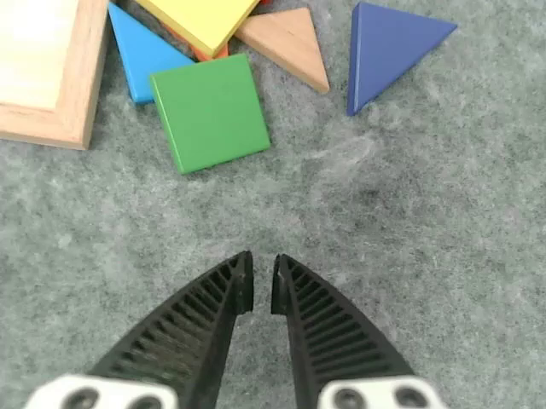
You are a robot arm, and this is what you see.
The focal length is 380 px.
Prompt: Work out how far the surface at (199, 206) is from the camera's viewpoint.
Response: 144 millimetres

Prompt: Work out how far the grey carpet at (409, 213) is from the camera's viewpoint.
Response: 162 millimetres

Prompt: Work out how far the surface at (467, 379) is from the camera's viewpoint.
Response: 154 millimetres

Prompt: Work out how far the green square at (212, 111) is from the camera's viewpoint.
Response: 138 millimetres

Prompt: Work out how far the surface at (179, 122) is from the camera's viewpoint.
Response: 136 millimetres

